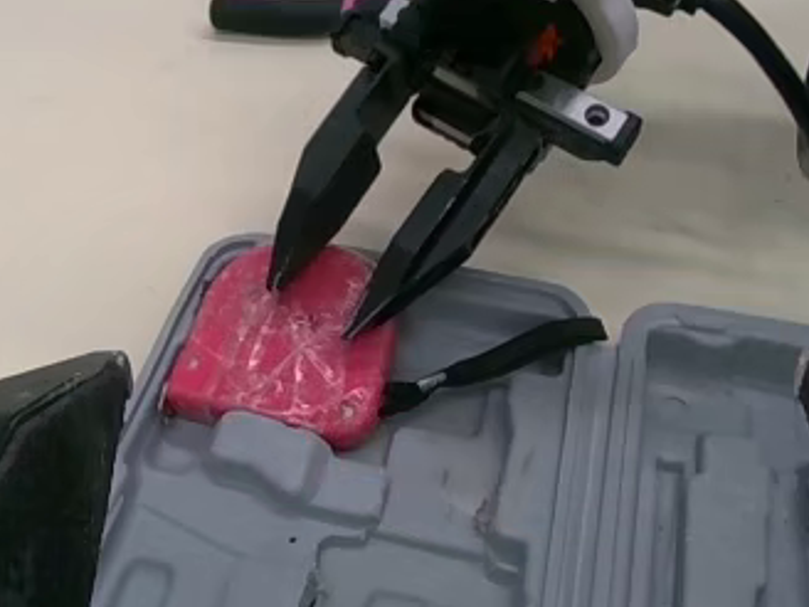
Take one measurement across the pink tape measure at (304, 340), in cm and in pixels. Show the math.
Real size ≈ 5.7 cm
Edge pixels: (197, 318), (390, 359)
Apparent size = √((390 - 197)² + (359 - 318)²) = 197 px
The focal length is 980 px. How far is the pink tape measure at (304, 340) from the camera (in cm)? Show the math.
Depth = focal length × real size / apparent size = 980 × 5.7 / 197 = 28.4 cm
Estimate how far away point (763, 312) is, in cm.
30.6
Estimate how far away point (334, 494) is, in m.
0.25
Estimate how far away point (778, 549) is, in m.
0.24
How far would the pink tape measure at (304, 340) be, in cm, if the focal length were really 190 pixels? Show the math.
Depth = focal length × real size / apparent size = 190 × 5.7 / 197 = 5.5 cm
